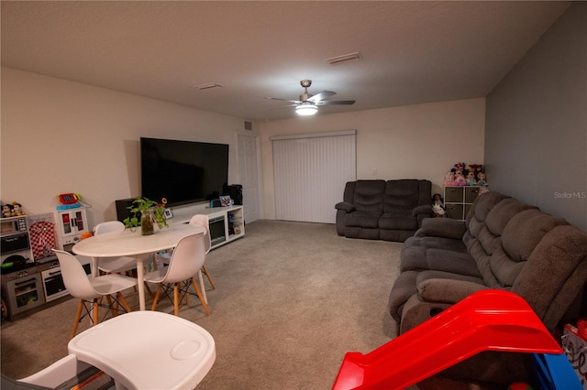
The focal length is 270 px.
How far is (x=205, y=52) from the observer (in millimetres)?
2637

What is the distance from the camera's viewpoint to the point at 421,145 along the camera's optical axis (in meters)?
5.44

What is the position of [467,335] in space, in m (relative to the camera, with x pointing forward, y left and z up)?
(1.11, -0.71, -0.58)

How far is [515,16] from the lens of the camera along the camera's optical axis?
2.15m

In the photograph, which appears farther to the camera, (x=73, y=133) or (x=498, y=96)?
(x=498, y=96)

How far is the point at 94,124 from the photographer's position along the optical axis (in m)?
3.54

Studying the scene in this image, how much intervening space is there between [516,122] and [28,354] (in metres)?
5.31

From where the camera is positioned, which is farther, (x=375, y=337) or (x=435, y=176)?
(x=435, y=176)

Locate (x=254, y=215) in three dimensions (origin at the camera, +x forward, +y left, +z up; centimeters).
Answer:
(682, 98, -52)

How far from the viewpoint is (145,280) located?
7.76ft

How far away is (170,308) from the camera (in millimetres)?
2768

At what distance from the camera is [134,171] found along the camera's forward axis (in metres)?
4.02

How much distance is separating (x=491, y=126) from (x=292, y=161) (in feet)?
12.9

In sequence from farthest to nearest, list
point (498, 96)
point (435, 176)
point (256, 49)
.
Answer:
point (435, 176), point (498, 96), point (256, 49)

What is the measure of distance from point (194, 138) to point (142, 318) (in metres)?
4.41

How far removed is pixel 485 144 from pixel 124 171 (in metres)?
6.03

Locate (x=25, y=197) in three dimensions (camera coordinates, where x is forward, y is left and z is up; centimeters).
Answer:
(292, 290, -2)

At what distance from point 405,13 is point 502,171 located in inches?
115

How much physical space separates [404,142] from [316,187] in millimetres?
2111

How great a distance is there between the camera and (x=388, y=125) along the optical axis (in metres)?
5.66

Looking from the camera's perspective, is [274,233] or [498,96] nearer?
[498,96]

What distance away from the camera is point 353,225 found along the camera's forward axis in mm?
4969

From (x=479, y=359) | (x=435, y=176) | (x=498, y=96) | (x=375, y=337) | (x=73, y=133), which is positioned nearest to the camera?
(x=479, y=359)
